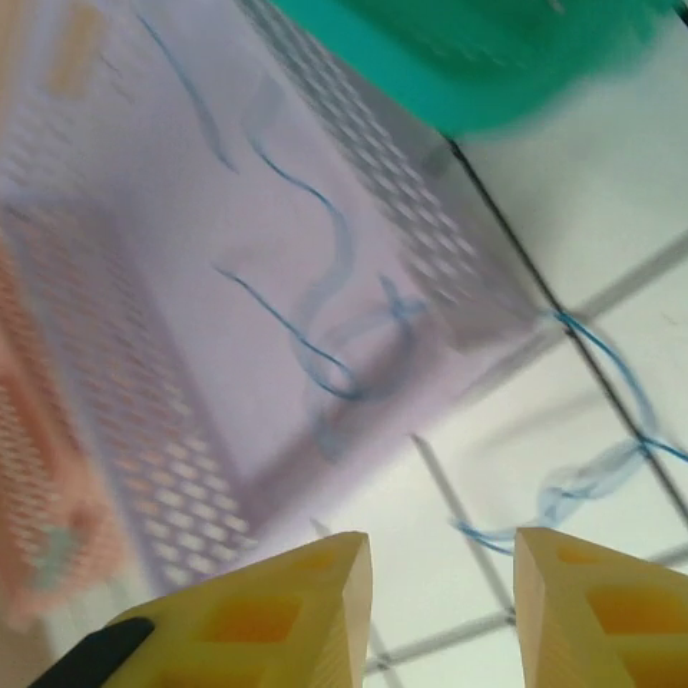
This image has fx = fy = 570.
Right now, the teal basket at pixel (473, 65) is 4.9 inches from the gripper tips.
